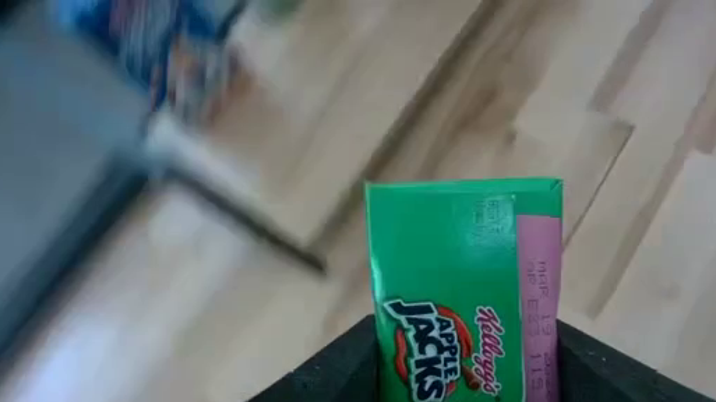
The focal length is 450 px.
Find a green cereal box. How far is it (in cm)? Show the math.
Pixel: (464, 235)
Endpoints: (379, 341), (556, 340)
Apparent size = √((556 − 379)² + (341 − 340)²) = 177 px
Actual size ≈ 3.4 cm
Distance = focal length × actual size / apparent size = 450 × 3.4 / 177 = 8.6 cm
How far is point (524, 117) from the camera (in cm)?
38.1
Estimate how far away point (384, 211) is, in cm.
8.6
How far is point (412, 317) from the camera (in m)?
0.09
